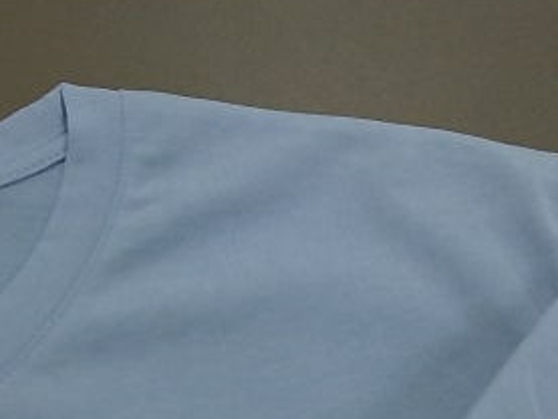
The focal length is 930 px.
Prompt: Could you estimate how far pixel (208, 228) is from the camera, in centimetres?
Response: 27.5

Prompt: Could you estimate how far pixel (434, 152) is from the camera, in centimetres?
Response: 29.4

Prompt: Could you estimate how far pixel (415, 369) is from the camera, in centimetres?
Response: 25.2

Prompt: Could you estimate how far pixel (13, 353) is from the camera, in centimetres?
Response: 24.9

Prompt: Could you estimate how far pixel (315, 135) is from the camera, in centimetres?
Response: 29.6

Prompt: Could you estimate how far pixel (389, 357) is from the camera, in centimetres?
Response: 25.4

